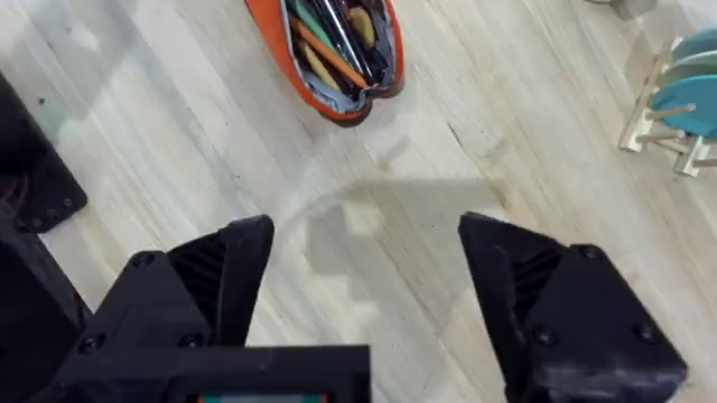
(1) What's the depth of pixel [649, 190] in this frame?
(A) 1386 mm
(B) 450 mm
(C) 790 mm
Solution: (B) 450 mm
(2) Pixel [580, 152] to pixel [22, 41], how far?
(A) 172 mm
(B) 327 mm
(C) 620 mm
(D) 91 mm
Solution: (C) 620 mm
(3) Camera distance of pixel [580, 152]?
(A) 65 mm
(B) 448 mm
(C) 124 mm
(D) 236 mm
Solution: (B) 448 mm
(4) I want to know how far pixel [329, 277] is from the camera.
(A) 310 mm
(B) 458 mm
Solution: (B) 458 mm
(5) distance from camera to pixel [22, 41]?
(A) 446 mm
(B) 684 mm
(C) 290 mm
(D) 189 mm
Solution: (A) 446 mm
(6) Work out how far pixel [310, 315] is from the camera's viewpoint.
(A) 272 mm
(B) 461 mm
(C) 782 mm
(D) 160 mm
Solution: (B) 461 mm
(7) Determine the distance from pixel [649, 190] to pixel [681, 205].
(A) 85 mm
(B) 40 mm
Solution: (B) 40 mm
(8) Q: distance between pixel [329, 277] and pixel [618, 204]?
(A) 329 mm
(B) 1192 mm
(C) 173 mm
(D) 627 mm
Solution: (A) 329 mm
